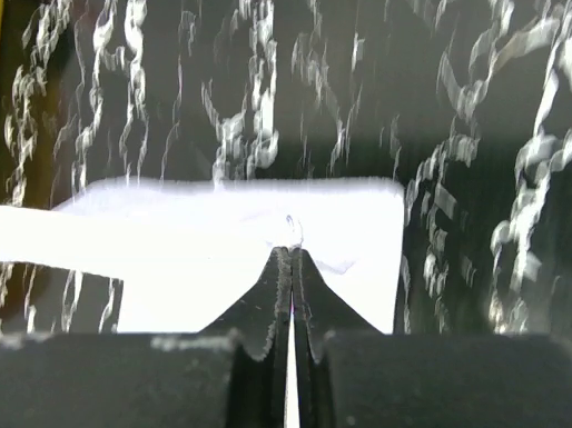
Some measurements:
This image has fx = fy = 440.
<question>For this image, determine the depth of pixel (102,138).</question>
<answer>41.1 cm.</answer>
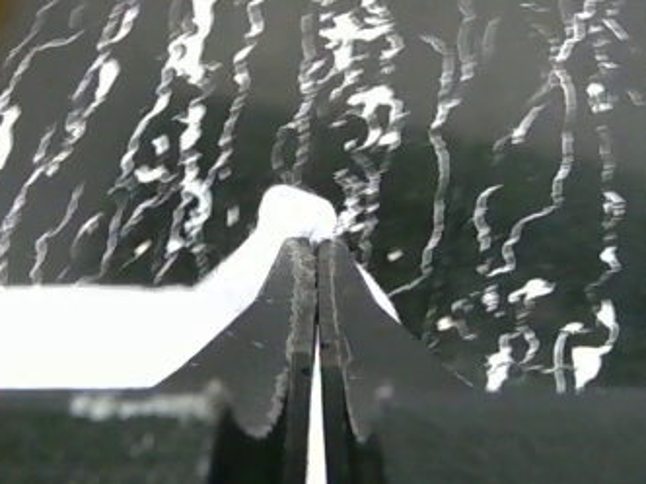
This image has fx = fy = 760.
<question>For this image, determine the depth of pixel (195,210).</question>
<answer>47.6 cm.</answer>
